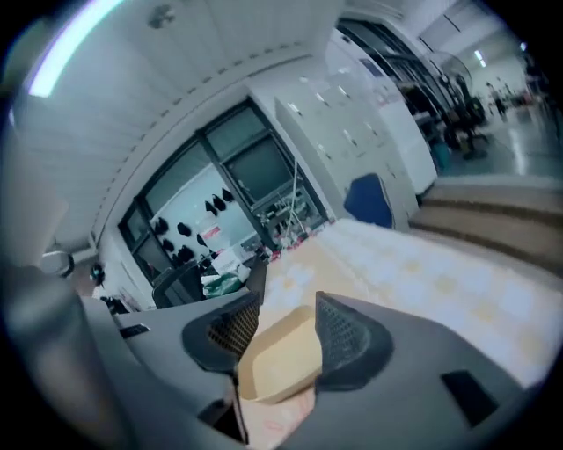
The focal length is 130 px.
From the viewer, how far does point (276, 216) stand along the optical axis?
225.9cm

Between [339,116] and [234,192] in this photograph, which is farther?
[234,192]

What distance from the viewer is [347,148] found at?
3.969ft

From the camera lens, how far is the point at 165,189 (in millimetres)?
2015

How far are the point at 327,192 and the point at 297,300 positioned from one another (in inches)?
60.00

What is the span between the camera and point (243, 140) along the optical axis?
203.3 centimetres

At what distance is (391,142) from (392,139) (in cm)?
5.8

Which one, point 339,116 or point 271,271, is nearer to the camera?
point 271,271

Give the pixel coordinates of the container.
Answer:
(276, 357)

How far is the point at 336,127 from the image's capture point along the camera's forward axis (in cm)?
116.1

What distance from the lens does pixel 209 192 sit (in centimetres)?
209.0

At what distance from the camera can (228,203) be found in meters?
2.132

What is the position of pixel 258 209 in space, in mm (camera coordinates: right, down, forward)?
(-429, -277, 2111)

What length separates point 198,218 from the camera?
215.5 cm

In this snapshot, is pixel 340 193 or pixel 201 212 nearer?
pixel 340 193

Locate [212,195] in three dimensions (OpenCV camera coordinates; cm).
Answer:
(-124.5, -53.9, 210.1)

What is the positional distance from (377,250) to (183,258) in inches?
120.63

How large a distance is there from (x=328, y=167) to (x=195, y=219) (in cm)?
229.6
